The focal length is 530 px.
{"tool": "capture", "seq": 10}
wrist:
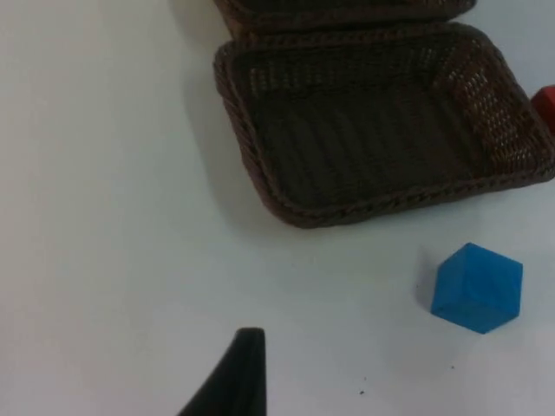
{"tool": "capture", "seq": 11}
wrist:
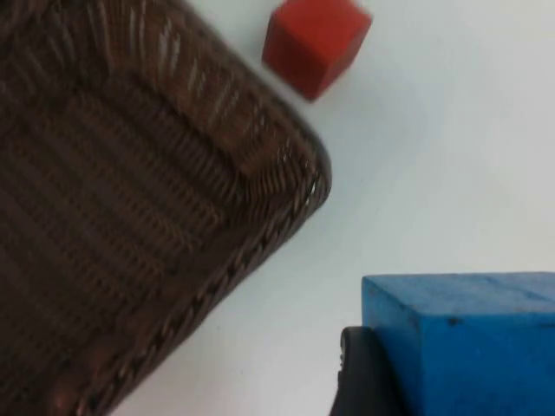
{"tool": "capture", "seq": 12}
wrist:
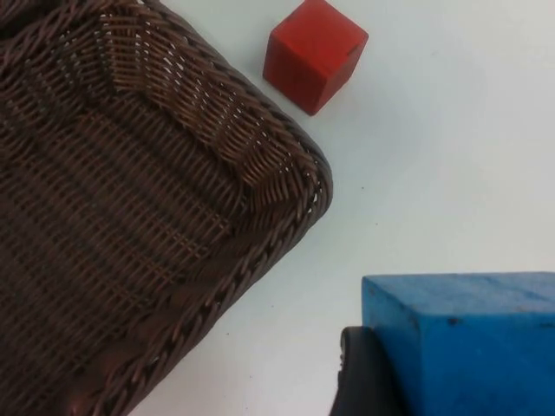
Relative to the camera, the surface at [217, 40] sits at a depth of 40.2 cm.
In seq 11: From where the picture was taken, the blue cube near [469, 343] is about 8.2 cm away.
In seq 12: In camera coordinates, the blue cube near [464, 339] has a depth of 8.2 cm.
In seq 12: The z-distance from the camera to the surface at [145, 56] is 33.5 cm.
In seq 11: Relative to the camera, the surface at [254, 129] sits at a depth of 31.1 cm.
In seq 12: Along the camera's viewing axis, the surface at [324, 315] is 33.7 cm out.
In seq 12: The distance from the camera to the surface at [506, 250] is 37.3 cm.
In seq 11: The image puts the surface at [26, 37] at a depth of 29.3 cm.
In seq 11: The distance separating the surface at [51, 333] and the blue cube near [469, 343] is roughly 25.9 cm.
